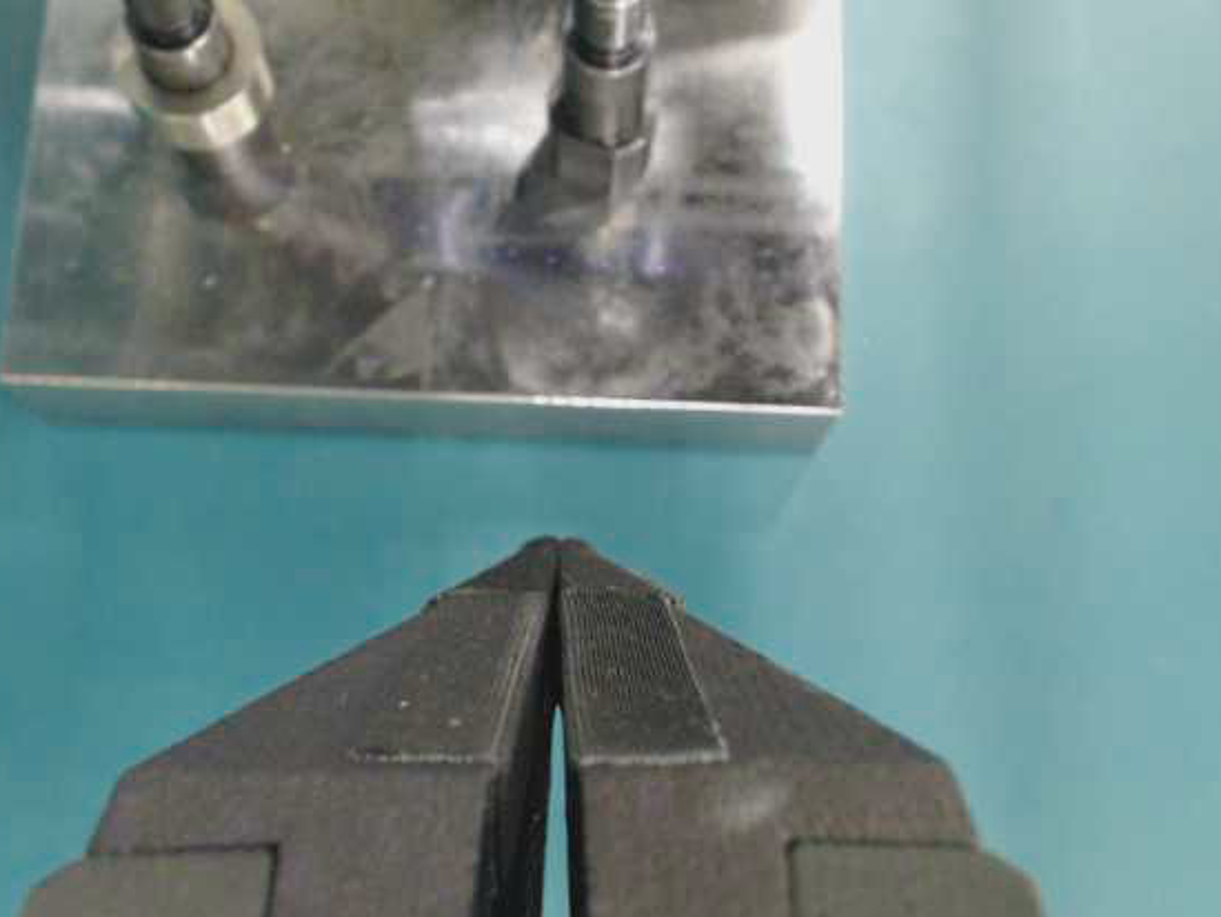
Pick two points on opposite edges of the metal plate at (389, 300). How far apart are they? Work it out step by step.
Real size ≈ 14.4 cm
Opposite edges: (24, 216), (841, 222)
Apparent size = √((841 − 24)² + (222 − 216)²) = 817 px
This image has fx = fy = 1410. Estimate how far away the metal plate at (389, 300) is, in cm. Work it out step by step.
Distance = focal length × real size ÷ apparent size = 1410 × 14.4 ÷ 817 = 24.9 cm
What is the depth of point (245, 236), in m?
0.247
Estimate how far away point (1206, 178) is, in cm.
27.6
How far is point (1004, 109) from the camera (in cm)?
27.8
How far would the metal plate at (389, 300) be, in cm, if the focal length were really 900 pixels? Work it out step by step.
Distance = focal length × real size ÷ apparent size = 900 × 14.4 ÷ 817 = 15.9 cm
